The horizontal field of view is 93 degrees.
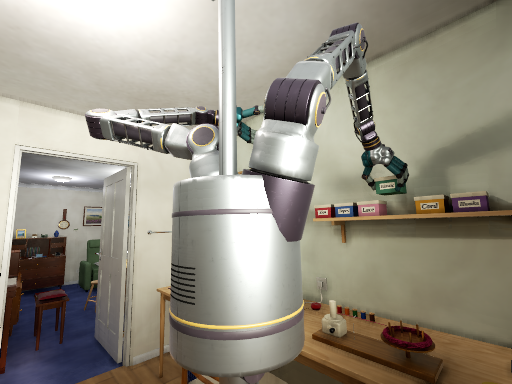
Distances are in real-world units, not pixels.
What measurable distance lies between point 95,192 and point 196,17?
6.678 m

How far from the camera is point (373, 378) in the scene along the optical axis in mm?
886

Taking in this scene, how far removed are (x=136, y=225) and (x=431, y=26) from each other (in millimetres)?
2830

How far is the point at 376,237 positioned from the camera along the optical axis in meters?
1.527

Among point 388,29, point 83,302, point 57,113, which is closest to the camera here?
point 388,29

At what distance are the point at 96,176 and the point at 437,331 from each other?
5.753 m

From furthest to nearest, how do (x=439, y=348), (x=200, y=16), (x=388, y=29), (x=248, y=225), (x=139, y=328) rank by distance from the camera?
(x=139, y=328)
(x=388, y=29)
(x=200, y=16)
(x=439, y=348)
(x=248, y=225)

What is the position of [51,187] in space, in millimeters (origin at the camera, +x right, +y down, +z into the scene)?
(-4963, -109, 5893)

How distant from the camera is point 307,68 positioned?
62.0 centimetres

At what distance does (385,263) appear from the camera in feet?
4.850

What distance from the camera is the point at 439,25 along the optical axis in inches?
53.20

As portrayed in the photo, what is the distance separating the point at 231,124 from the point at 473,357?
4.412ft

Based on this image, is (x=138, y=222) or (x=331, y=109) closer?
(x=331, y=109)

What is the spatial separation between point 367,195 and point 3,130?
2812 millimetres

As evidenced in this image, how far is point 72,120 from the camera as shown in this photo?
7.417 feet

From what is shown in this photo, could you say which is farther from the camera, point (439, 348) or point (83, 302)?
point (83, 302)

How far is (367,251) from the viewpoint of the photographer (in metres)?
1.560

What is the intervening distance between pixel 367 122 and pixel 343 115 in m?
0.635

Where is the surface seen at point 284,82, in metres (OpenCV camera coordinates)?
(0.066, -0.255, 0.565)

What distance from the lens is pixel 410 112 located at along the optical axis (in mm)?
1442

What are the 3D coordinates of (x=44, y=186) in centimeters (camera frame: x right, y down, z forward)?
(-505.2, -13.1, 580.0)

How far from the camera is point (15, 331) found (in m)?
3.235

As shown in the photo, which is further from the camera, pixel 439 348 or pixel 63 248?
pixel 63 248
